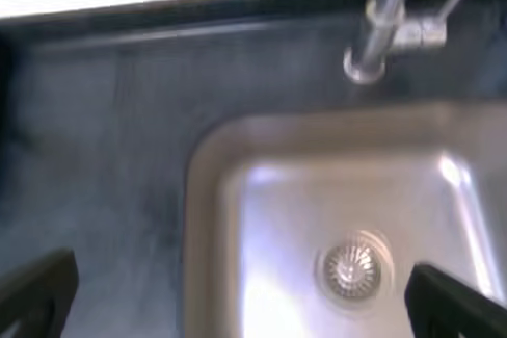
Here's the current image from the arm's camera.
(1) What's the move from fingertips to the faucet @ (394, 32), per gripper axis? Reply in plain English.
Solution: Should be 0.146 m to the right, 0.023 m up and 0.288 m forward.
